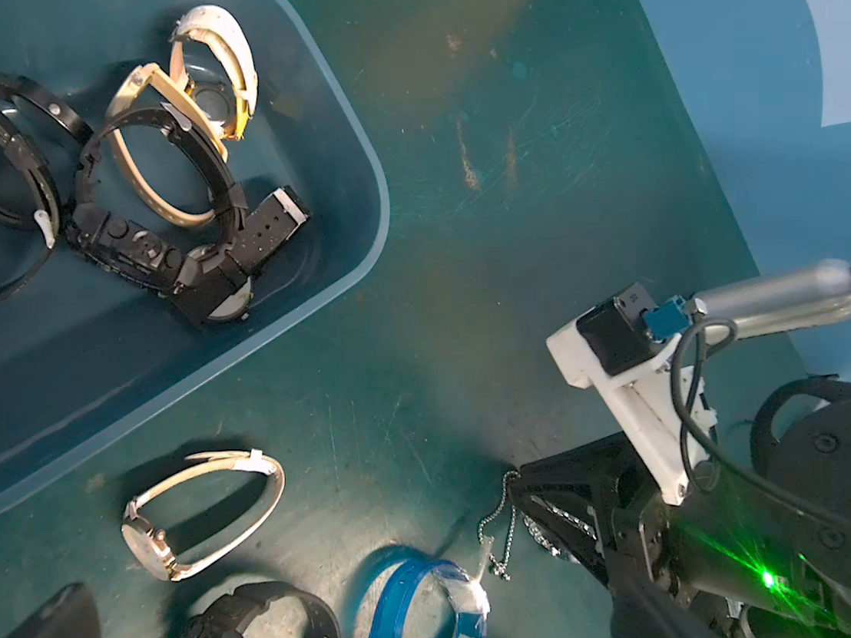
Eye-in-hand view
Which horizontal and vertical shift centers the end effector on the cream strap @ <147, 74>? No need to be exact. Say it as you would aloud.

left by four inches, then up by two inches

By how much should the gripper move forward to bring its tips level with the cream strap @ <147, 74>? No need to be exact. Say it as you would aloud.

eight inches

